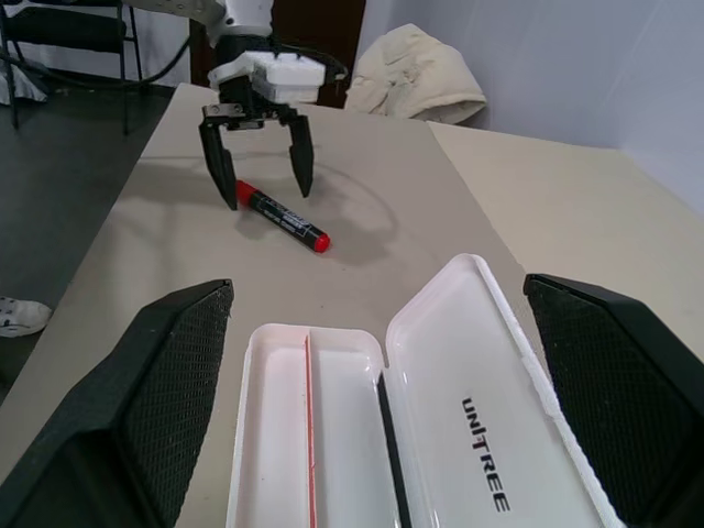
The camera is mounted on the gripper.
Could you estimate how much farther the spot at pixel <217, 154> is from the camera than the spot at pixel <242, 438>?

11.0 centimetres

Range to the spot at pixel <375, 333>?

30.9 centimetres

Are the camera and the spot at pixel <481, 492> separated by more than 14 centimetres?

yes

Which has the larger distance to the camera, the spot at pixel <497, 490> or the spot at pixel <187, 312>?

the spot at pixel <497, 490>

